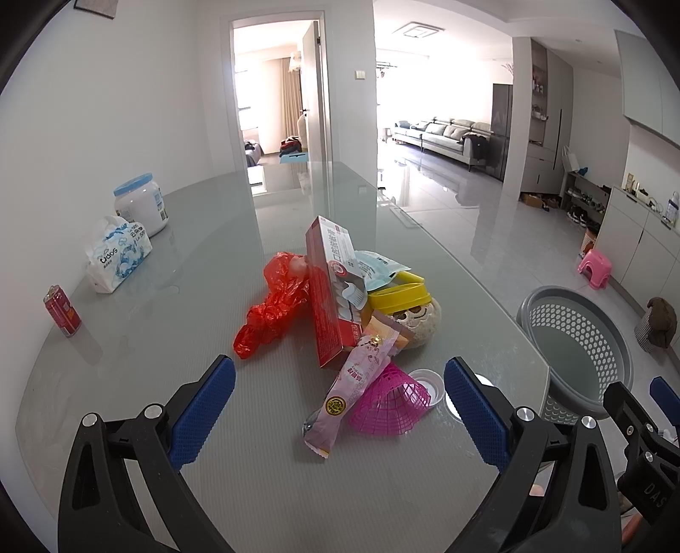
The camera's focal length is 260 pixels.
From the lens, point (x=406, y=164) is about 4069 millimetres away.
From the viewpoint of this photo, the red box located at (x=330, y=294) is 246 millimetres away.
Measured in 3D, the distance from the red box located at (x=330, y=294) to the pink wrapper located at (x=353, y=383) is 90 millimetres.
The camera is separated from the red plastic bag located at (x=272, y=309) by 263 millimetres.
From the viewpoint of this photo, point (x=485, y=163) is 3699 millimetres away.
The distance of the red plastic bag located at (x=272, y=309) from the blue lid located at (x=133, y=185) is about 569 millimetres.
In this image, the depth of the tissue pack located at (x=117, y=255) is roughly 379 millimetres.
